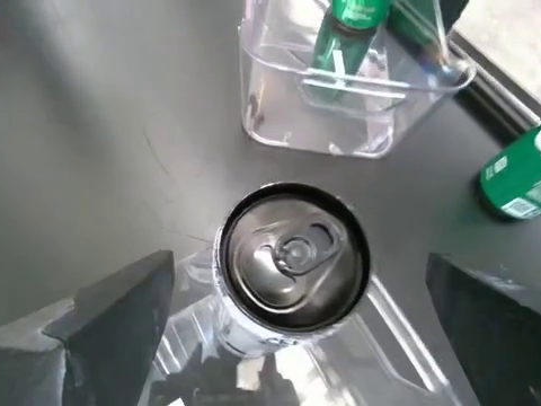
The white-and-grey soda can at x=294, y=258 sits one hundred twenty-seven millimetres from the camera.
Relative to the camera, point x=154, y=86 sits at a depth of three hundred fifty-eight millimetres.
The distance from the camera to point x=98, y=389 comes out to sixty-six millimetres.
From the white-and-grey soda can at x=294, y=258 to point x=277, y=252 it is six millimetres.
